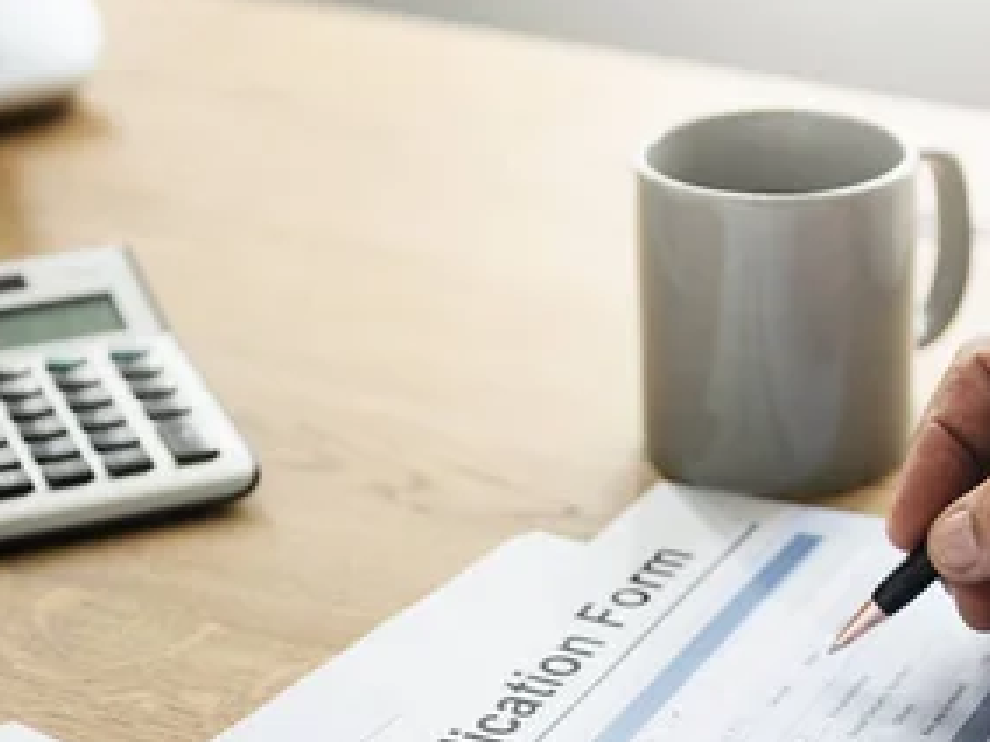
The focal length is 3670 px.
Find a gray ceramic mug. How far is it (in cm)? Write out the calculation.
Position in the image: (788, 299)
Endpoints: (760, 491), (816, 113)
Size in the image = sqrt((816 - 760)**2 + (491 - 113)**2) = 382 px
Actual size ~ 9.7 cm
Depth = focal length * actual size / size in the image = 3670 * 9.7 / 382 = 93.2 cm
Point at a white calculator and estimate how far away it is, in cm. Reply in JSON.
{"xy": [19, 400], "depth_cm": 95.3}
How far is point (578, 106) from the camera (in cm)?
117.3
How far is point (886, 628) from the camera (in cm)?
88.8
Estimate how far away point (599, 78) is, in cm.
119.3
